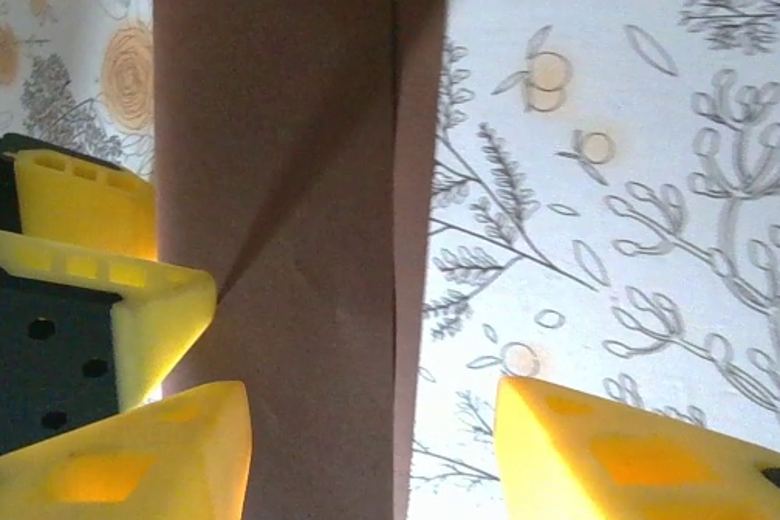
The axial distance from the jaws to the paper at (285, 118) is 10 centimeters.
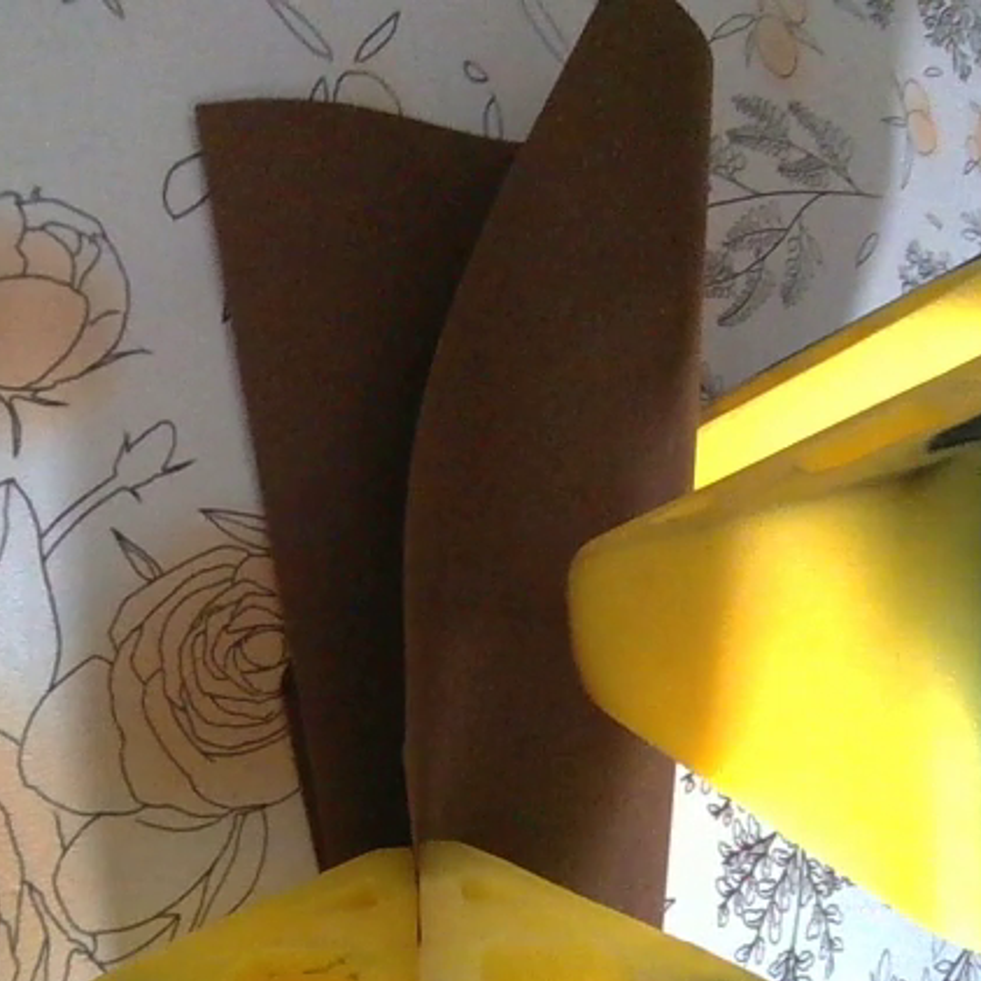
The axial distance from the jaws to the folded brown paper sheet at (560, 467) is 3 centimeters.
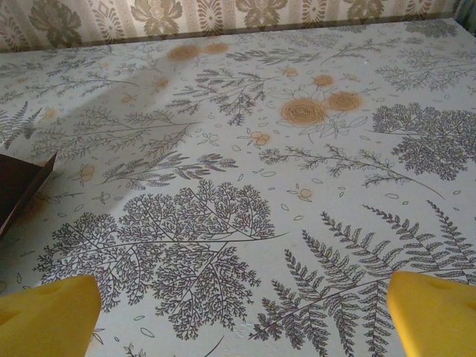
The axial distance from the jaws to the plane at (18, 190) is 12 centimeters.
